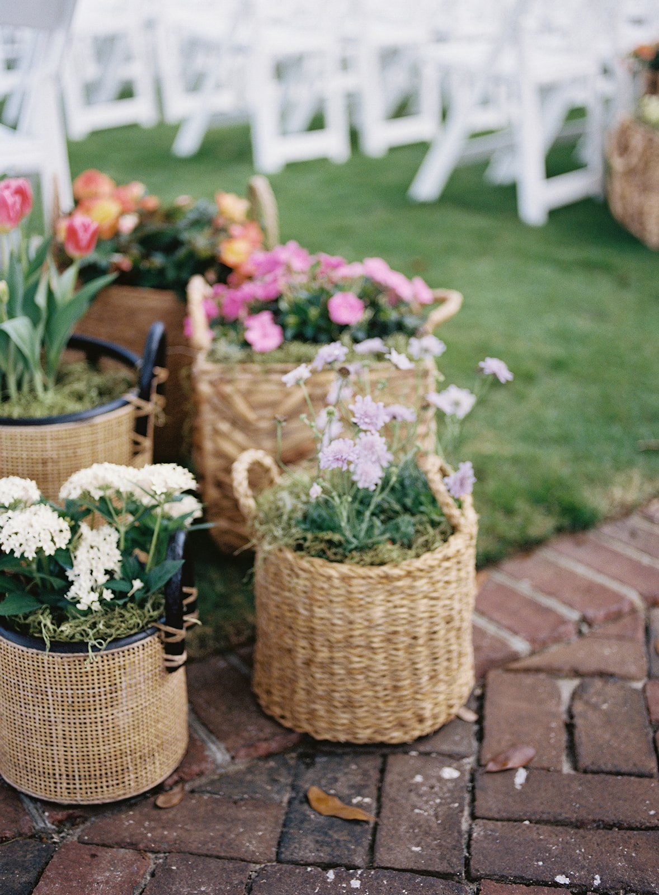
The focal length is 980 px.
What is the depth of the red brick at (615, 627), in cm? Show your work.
Endpoints: (586, 634), (644, 641)
Physical size ≈ 11.7 cm
Apparent size = √((644 − 586)² + (641 − 634)²) = 58 px
Distance from the camera = focal length × physical size ÷ apparent size = 980 × 11.7 ÷ 58 = 197.7 cm
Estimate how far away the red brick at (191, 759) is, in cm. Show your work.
Endpoints: (192, 731), (165, 788)
Physical size ≈ 10.5 cm
Apparent size = √((192 − 165)² + (788 − 731)²) = 63 px
Distance from the camera = focal length × physical size ÷ apparent size = 980 × 10.5 ÷ 63 = 163.3 cm
